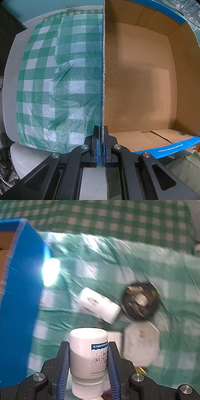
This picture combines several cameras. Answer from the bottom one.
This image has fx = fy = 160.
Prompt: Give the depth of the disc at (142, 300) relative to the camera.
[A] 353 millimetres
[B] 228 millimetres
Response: B

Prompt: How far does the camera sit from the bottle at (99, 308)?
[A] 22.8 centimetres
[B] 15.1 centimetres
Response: A

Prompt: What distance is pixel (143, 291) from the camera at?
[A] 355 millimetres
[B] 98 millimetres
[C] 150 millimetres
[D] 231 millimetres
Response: D

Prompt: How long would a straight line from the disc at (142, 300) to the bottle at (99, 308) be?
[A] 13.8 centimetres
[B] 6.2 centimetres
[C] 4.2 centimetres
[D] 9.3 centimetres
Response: B

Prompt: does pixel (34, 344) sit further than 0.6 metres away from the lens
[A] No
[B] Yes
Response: A

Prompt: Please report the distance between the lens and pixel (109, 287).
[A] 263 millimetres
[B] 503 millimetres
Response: A

